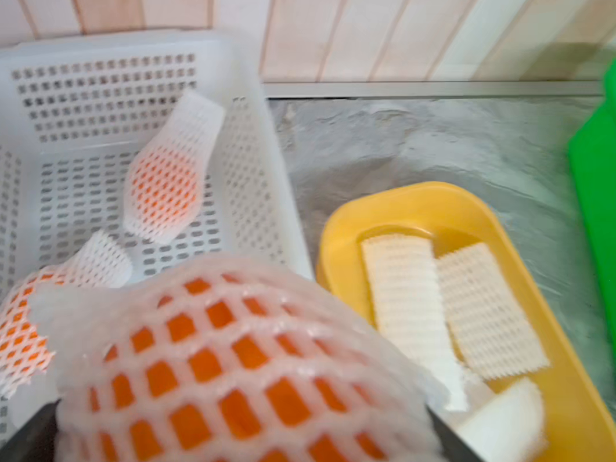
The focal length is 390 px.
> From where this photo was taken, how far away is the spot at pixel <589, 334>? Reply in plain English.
From the viewpoint of this photo, the spot at pixel <589, 334> is 42.9 cm away.
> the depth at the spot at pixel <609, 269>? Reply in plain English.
From the lens, the spot at pixel <609, 269> is about 43.3 cm away.
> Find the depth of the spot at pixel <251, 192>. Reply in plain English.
The z-distance from the camera to the spot at pixel <251, 192> is 30.9 cm.
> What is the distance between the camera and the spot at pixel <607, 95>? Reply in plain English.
The photo places the spot at pixel <607, 95> at a depth of 41.9 cm.
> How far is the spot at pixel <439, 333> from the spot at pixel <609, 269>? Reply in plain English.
The real-world distance between the spot at pixel <439, 333> and the spot at pixel <609, 269> is approximately 19.5 cm.
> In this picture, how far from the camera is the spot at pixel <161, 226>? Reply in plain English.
The spot at pixel <161, 226> is at a depth of 31.9 cm.
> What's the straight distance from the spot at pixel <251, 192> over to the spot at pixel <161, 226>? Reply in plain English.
Measured point to point, the spot at pixel <251, 192> and the spot at pixel <161, 226> are 8.4 cm apart.
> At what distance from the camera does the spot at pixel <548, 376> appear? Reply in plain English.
From the look of it, the spot at pixel <548, 376> is 35.4 cm from the camera.
